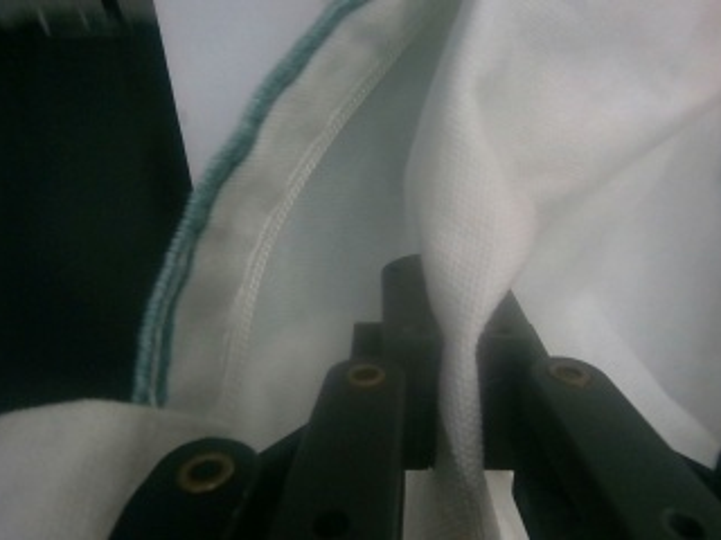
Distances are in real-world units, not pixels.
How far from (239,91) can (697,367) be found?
18.8cm

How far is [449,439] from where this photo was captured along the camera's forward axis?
78mm

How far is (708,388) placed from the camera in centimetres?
15.5

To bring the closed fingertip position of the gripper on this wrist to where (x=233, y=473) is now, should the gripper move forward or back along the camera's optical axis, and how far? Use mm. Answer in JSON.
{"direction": "back", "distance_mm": 54}

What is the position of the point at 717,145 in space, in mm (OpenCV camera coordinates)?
(134, -47, 174)

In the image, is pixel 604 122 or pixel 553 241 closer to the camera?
pixel 604 122

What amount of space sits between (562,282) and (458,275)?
91 mm

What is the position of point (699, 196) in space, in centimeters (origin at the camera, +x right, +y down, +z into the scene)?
(12.4, -2.7, 17.0)

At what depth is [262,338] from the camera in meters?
0.142

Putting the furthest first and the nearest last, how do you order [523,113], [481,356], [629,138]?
[629,138]
[523,113]
[481,356]

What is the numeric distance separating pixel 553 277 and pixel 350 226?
0.069m

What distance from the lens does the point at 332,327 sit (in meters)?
0.148

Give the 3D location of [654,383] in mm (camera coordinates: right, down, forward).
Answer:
(97, 37, 154)

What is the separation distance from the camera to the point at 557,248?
0.522ft

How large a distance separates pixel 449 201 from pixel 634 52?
9.4 centimetres

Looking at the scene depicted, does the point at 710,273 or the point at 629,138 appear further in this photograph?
the point at 710,273

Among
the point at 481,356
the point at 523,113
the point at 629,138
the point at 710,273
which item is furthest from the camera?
the point at 710,273

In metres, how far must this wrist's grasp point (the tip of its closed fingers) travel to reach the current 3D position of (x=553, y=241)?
0.069

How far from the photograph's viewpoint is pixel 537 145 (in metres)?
0.123

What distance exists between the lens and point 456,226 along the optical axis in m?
0.086

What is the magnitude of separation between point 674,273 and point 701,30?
8.0cm

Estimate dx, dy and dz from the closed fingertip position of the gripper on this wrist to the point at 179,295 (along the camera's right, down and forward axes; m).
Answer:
(-0.063, 0.000, 0.018)

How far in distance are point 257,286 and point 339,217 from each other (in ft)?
0.118

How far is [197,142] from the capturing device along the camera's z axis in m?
0.175

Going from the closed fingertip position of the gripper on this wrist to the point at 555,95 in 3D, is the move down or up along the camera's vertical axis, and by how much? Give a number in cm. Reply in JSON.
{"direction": "up", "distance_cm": 5.1}

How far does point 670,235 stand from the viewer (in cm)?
16.8
